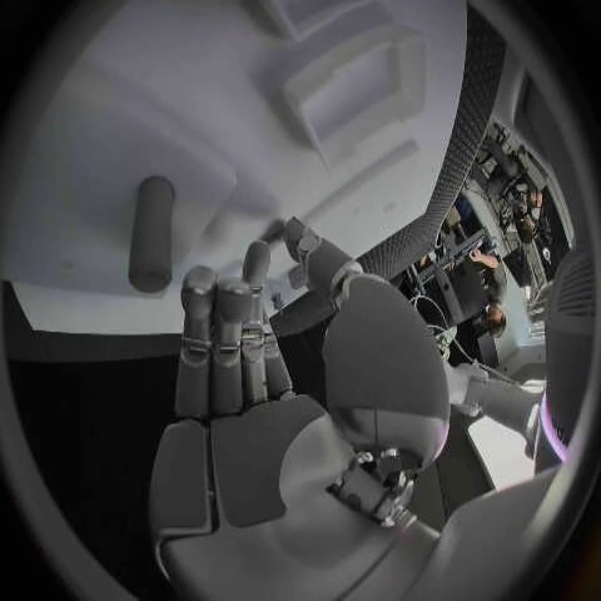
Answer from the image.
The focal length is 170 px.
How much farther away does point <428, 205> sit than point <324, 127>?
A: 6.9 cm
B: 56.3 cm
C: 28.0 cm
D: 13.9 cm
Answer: D
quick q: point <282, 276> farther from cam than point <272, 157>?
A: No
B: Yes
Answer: B
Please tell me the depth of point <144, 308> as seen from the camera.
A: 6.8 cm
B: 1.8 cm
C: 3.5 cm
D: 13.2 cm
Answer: D
